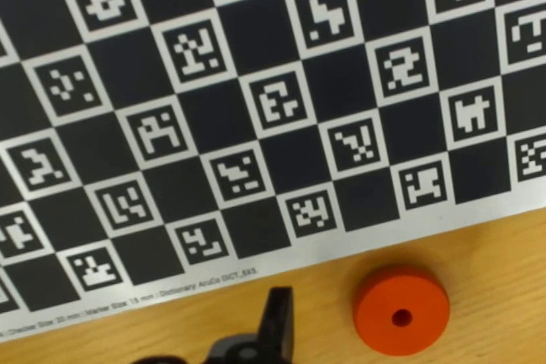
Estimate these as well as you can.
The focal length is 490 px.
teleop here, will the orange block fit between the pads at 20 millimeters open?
no
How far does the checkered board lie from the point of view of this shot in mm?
161
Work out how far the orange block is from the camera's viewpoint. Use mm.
182
